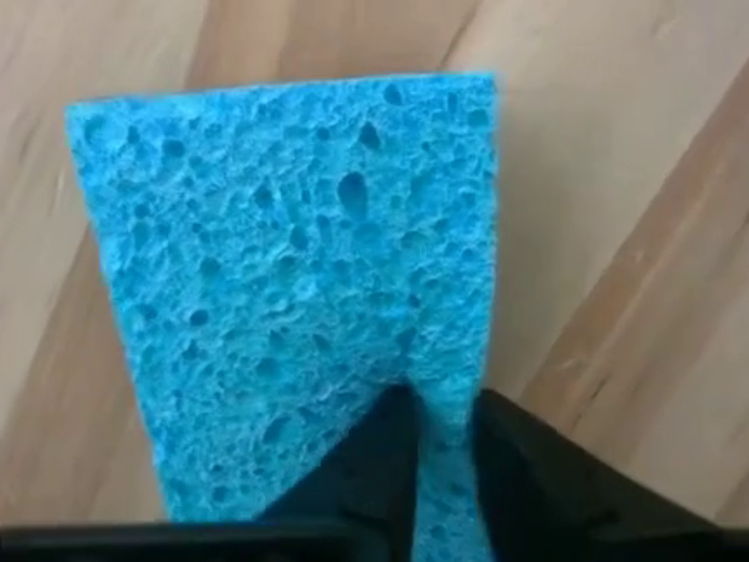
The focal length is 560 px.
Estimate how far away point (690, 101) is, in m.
0.092
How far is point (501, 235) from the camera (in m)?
0.098
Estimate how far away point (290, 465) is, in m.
0.092
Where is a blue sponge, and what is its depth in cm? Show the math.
Position in the image: (297, 292)
Endpoints: (126, 350), (486, 346)
Apparent size = √((486 − 126)² + (350 − 346)²) = 360 px
True size ≈ 5.5 cm
Depth = focal length × true size / apparent size = 560 × 5.5 / 360 = 8.6 cm
